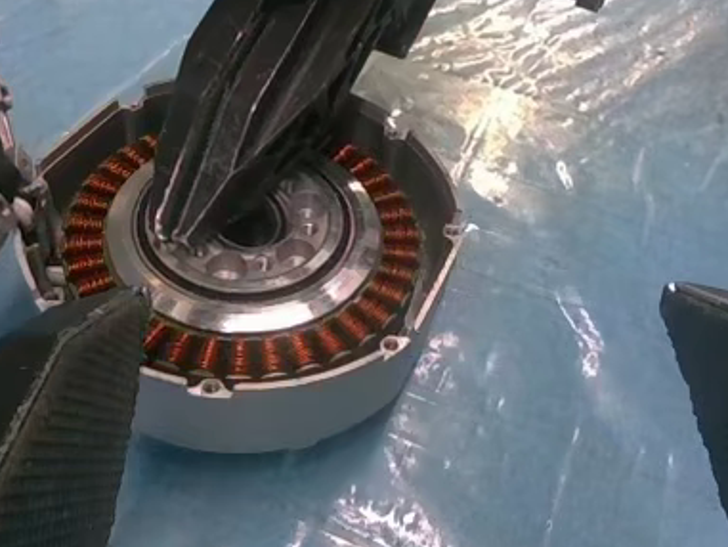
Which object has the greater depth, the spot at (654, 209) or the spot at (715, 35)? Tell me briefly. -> The spot at (715, 35) is further away.
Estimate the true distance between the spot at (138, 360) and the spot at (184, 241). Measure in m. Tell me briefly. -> It's about 0.046 m.
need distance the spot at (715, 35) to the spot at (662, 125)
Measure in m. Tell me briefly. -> About 0.070 m, straight-line.
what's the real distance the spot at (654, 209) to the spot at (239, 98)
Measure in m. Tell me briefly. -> Approximately 0.122 m.
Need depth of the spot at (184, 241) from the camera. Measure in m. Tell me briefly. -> I'd say 0.140 m.
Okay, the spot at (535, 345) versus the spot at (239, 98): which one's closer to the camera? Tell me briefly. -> The closer one is the spot at (239, 98).
